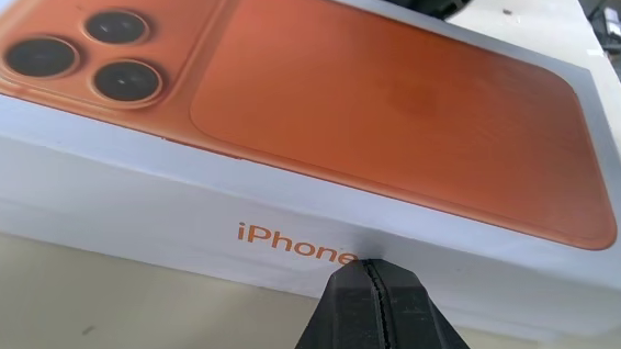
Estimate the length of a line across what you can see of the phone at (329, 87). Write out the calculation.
Real size ≈ 15.3 cm
Edges: (13, 5), (594, 157)
Size in pixels = √((594 - 13)² + (157 - 5)²) = 601 px
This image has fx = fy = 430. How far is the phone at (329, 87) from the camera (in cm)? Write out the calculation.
Depth = focal length · real size / size in pixels = 430 · 15.3 / 601 = 10.9 cm
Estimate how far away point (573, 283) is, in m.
0.10
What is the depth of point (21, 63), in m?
0.09
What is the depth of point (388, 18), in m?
0.13
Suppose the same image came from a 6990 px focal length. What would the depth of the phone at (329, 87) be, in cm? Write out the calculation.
Depth = focal length · real size / size in pixels = 6990 · 15.3 / 601 = 177.9 cm
